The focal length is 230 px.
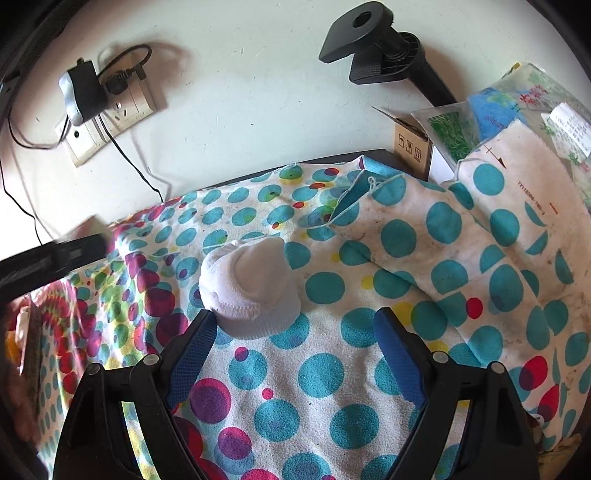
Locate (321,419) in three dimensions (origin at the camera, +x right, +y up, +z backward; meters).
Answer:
(0.013, -0.082, -0.088)

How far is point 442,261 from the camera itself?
111 millimetres

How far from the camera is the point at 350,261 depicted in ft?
0.476

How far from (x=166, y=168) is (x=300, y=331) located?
0.250m

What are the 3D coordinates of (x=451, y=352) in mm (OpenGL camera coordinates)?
(84, -54, -92)

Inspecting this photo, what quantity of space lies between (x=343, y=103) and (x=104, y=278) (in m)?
0.336

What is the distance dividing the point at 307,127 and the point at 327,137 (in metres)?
0.025

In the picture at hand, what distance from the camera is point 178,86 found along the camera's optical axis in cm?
16.7

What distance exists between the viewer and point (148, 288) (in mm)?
159

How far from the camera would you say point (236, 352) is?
0.122 meters

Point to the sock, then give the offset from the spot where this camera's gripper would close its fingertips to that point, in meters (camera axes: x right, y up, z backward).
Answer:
(251, 286), offset (-0.021, 0.019, 0.024)

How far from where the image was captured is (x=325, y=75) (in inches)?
6.92

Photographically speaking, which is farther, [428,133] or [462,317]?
[428,133]

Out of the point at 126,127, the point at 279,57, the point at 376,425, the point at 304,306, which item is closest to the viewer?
the point at 376,425

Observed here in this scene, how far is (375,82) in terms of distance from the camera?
14.8cm

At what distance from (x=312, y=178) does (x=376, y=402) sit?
0.643 feet

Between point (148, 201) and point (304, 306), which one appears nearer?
point (304, 306)

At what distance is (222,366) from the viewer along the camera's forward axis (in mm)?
117
